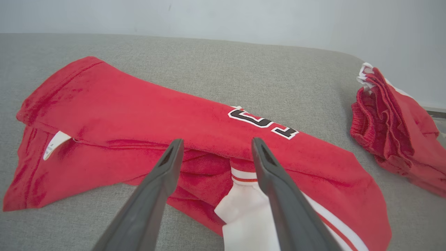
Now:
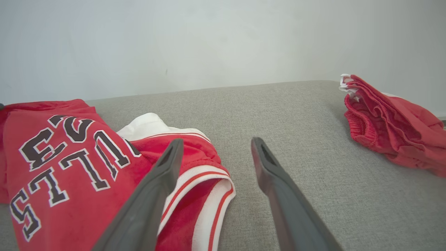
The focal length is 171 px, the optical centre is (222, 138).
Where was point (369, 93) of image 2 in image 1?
[384, 94]
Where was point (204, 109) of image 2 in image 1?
[210, 72]
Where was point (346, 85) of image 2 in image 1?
[365, 77]
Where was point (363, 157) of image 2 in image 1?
[354, 154]
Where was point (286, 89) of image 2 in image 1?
[302, 59]
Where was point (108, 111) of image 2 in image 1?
[104, 57]
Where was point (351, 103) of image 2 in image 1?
[362, 96]
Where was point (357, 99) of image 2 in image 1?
[370, 92]
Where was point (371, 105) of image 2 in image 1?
[381, 107]
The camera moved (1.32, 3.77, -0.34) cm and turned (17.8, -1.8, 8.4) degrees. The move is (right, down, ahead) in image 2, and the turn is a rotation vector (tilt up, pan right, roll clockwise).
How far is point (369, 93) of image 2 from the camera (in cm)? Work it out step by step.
In image 1: (384, 94)
Lens distortion: too large to triangulate
Depth by eye ~ 21.2 cm
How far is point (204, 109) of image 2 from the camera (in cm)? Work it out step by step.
In image 1: (210, 72)
Lens distortion: small
Corrected for the turn = (210, 72) rotated by (-17.8, 1.8, -8.4) degrees = (211, 130)
Disparity in y = 130 - 109 = 21 px
Pixels from centre = 130 - 138 = -8 px
Depth = (focal length * move down - pixels from centre * move ahead) / disparity = (171 * 3.77 - (-8) * (-0.34)) / 21 = (644.67 - 2.72) / 21 = 641.95 / 21 = 30.6 cm
